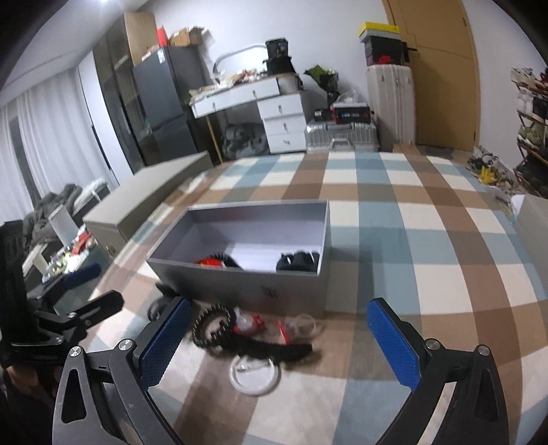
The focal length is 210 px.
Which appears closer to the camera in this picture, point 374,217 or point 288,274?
point 288,274

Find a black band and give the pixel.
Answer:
[277, 351]

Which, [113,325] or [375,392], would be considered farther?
[113,325]

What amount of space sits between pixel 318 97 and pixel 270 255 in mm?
1863

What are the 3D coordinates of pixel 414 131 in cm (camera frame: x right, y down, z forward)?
(95.7, -75.8, 114.4)

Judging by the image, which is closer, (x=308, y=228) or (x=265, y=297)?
(x=265, y=297)

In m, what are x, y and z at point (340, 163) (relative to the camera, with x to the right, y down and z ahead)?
(0.133, -0.163, 0.432)

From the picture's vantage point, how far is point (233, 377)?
146 millimetres

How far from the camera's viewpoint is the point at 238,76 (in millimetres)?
1326

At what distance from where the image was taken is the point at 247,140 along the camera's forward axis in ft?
5.943

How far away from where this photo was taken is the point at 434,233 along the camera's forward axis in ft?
0.735

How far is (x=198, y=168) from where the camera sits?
55.4 centimetres

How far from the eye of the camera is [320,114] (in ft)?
4.075

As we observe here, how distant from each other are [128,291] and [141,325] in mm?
80

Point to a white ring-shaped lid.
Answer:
(255, 374)

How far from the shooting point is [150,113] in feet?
5.022

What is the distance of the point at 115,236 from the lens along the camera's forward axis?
0.397m

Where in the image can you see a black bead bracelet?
(210,326)

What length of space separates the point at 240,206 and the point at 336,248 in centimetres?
12.2

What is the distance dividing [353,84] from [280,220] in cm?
184.5

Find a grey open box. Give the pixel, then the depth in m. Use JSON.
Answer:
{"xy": [294, 290], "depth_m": 0.153}

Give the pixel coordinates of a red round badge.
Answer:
[210,261]
